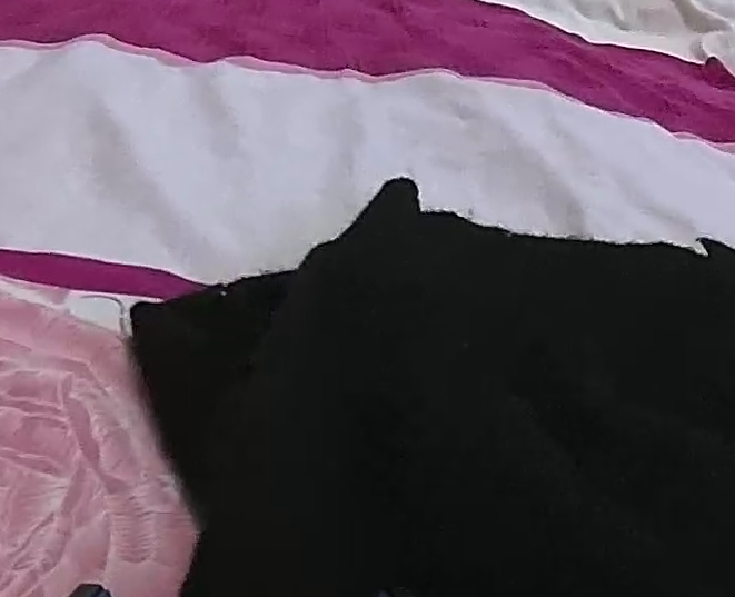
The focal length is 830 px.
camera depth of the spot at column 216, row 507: 17.8 centimeters
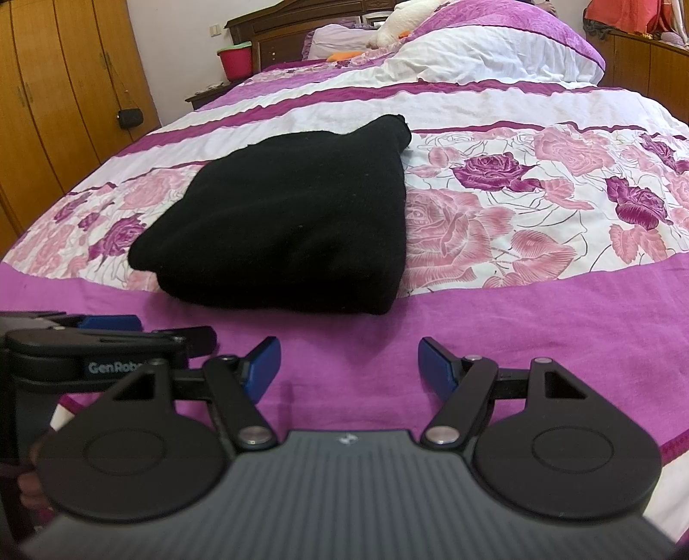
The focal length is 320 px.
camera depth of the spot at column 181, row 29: 176.9 centimeters
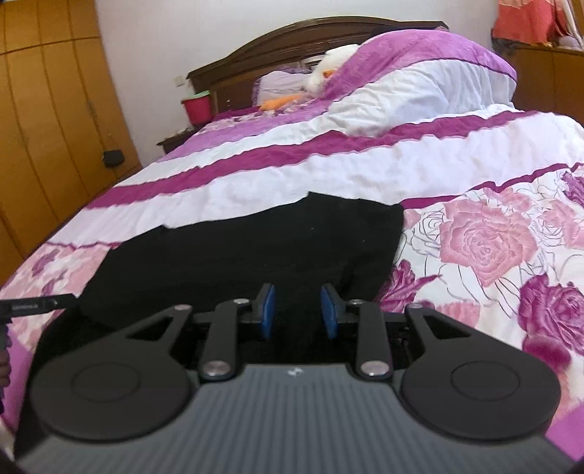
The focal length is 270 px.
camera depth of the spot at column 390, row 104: 64.0 centimeters
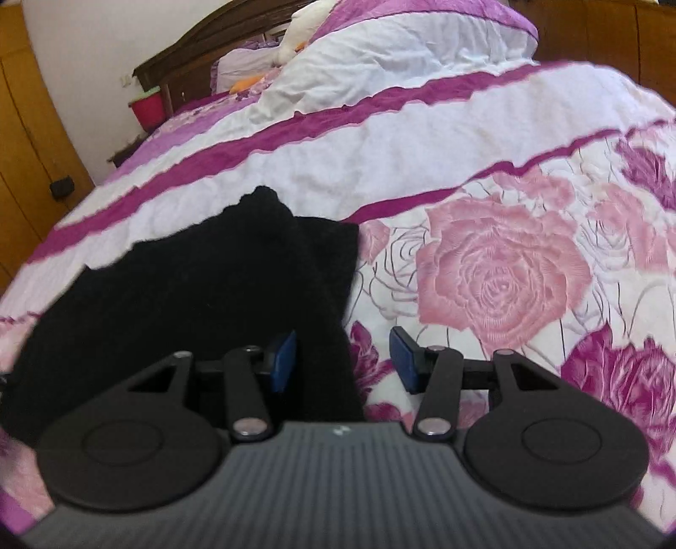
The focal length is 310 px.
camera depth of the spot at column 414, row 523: 3.2 centimeters
